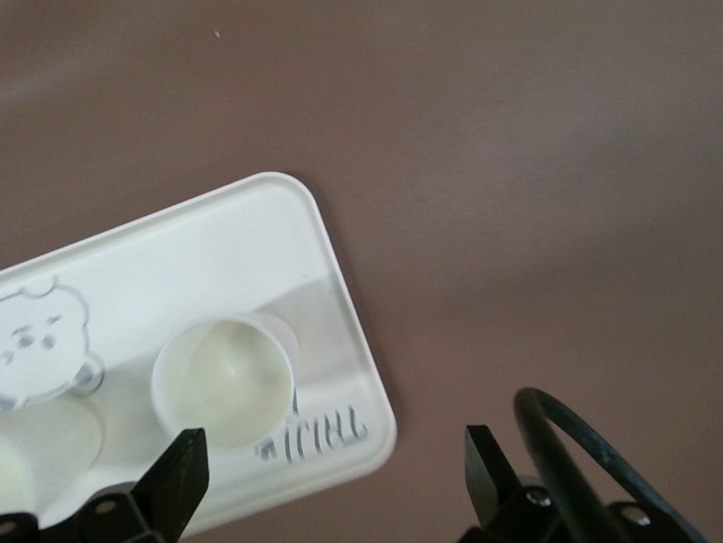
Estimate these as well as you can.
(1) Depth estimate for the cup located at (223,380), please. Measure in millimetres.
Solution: Around 307 millimetres.
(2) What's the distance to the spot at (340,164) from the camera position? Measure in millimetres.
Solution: 305 millimetres, roughly.
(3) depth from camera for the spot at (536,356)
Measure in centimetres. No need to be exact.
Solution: It's about 31 centimetres away.
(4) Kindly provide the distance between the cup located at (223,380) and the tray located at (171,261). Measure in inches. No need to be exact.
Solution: Approximately 4 inches.
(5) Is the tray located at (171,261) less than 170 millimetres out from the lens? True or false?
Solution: false
